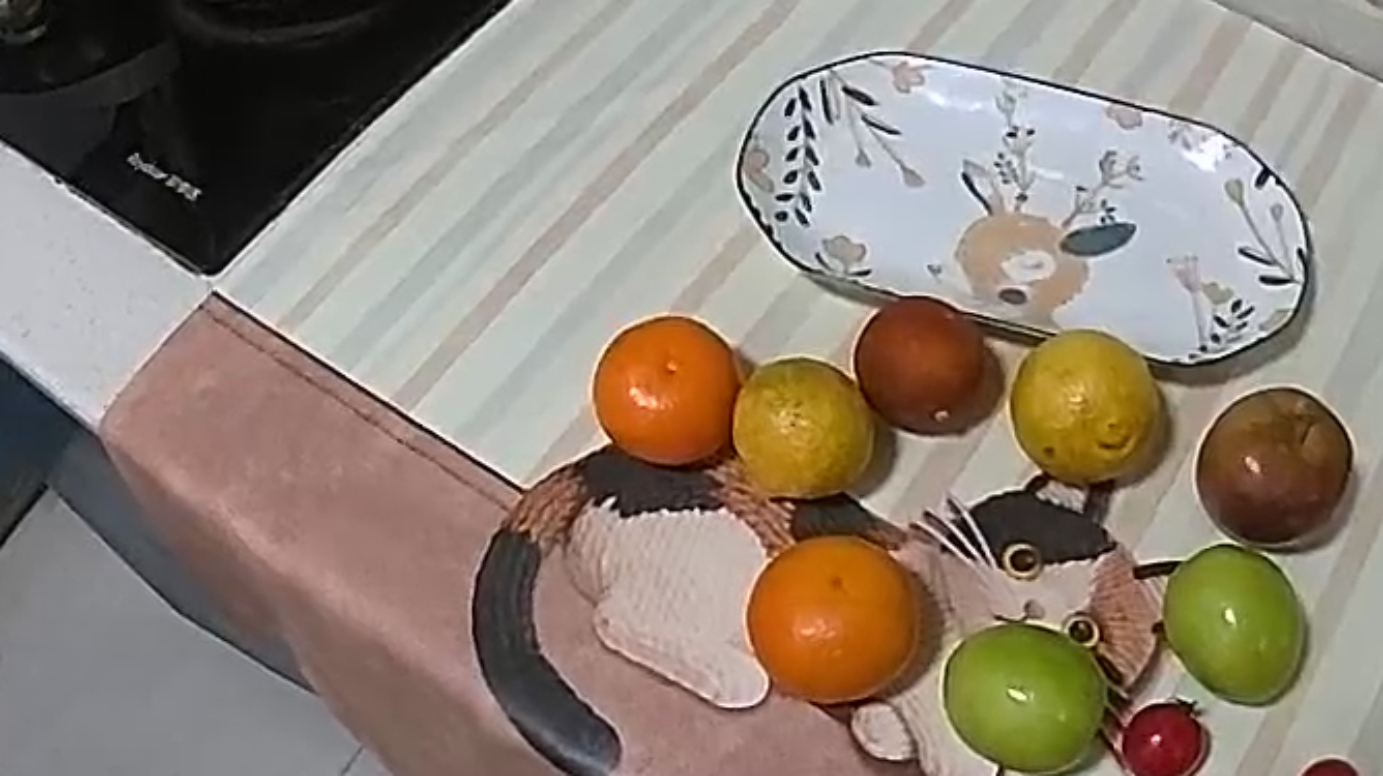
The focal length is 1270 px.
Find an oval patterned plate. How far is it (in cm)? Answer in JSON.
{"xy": [1030, 203], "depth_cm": 60.3}
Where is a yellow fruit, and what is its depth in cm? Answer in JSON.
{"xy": [1085, 408], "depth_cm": 49.3}
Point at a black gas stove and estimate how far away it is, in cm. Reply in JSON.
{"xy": [189, 110], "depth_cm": 66.8}
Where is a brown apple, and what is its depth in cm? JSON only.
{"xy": [1270, 464], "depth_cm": 48.0}
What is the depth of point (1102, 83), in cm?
65.3
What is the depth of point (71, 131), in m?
0.668
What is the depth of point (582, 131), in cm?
64.5
